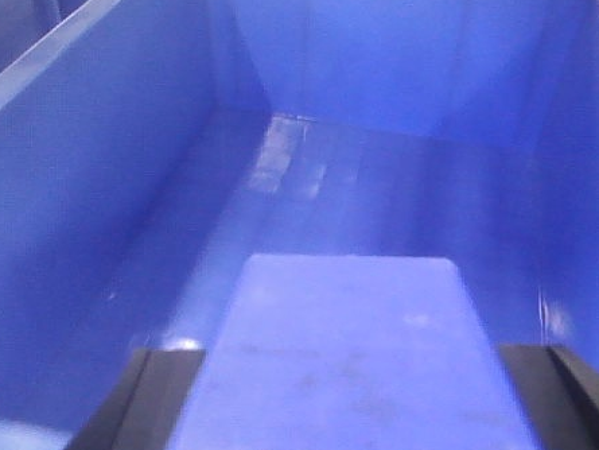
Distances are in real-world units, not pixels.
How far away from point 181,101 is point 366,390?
520 millimetres

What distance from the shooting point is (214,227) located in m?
0.531

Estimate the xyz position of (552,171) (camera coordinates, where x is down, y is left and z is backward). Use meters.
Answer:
(-0.043, -0.205, -0.529)

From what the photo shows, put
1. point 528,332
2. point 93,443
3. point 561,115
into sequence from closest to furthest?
point 93,443 → point 528,332 → point 561,115

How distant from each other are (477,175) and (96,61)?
0.330 metres

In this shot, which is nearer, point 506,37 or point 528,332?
point 528,332

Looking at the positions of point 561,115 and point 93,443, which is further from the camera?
point 561,115

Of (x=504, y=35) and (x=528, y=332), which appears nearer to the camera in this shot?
(x=528, y=332)

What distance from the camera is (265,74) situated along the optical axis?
62.7cm

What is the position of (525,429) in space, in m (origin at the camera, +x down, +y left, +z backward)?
(0.022, -0.024, -0.070)

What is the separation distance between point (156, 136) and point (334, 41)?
18.0cm

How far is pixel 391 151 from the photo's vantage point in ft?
2.003

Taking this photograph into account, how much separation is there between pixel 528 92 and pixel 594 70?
0.414 ft

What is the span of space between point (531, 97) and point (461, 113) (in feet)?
0.206

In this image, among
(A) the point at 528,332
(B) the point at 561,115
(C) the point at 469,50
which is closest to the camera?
(A) the point at 528,332

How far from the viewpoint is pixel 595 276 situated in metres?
0.370

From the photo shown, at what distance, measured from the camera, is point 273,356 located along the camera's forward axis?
8.5 centimetres

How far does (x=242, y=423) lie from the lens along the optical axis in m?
0.072

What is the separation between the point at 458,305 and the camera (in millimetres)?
95

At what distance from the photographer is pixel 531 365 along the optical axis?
102mm

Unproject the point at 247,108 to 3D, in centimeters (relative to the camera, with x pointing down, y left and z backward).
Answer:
(-11.3, 5.0, -65.2)

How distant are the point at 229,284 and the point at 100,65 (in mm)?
171

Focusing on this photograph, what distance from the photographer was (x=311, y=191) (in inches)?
22.31
